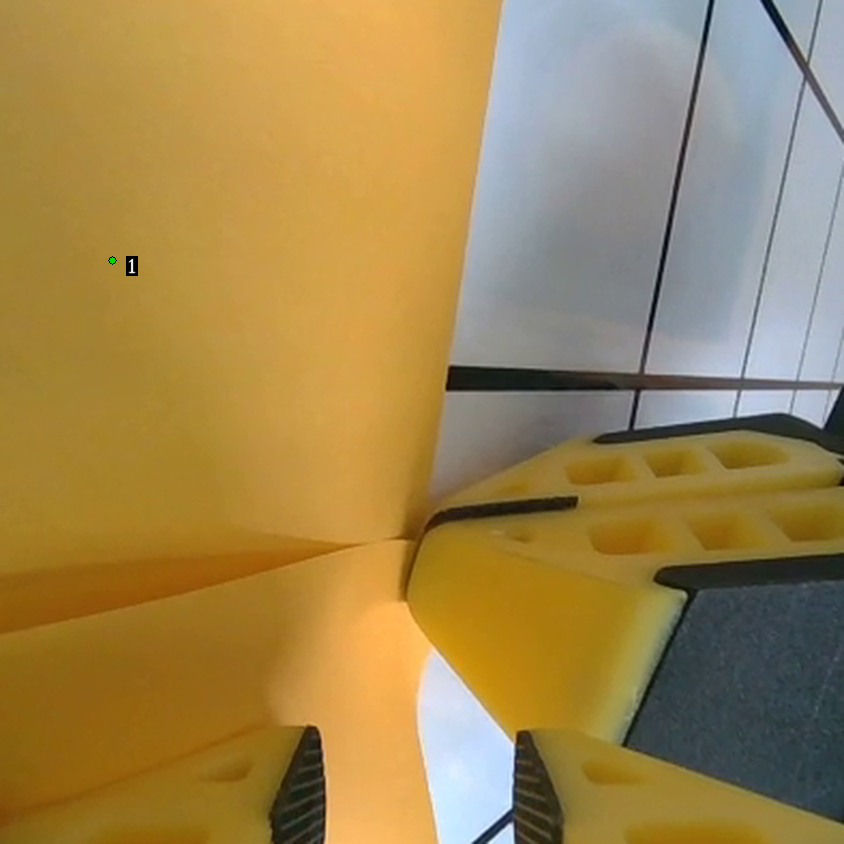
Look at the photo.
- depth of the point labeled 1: 8 centimeters
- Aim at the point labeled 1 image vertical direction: up
